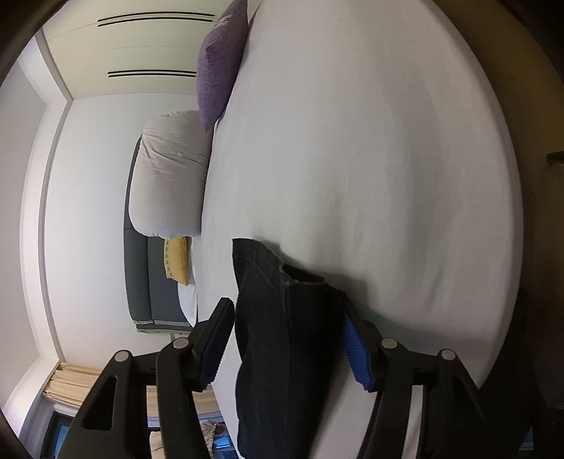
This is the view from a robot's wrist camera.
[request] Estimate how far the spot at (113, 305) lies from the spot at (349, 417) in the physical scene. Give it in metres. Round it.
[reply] around 2.59 metres
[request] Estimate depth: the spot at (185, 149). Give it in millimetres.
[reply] around 826 millimetres
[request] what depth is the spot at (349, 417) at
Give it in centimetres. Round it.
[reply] around 11 centimetres
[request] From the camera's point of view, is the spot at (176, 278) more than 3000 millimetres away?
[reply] no
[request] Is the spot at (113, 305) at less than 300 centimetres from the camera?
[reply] yes
